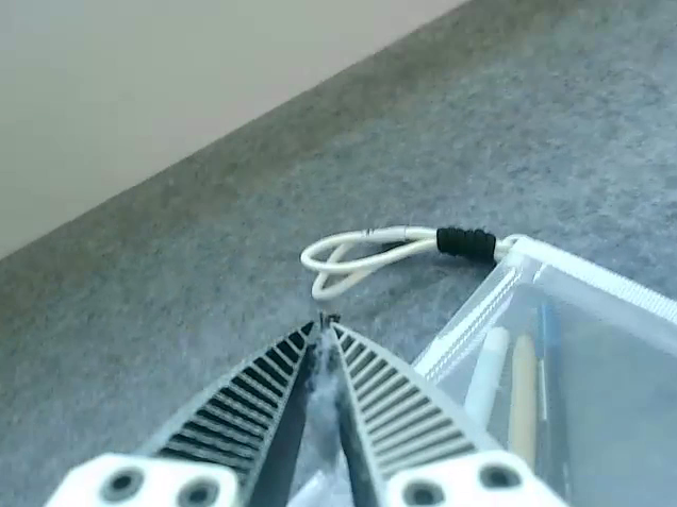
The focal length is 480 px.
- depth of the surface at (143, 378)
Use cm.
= 31.2
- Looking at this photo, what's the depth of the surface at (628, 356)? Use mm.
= 215
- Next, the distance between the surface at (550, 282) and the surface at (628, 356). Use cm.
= 5.0
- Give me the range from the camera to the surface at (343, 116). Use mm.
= 436
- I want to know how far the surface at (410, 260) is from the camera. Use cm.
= 29.7
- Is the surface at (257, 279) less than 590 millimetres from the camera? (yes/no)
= Yes.
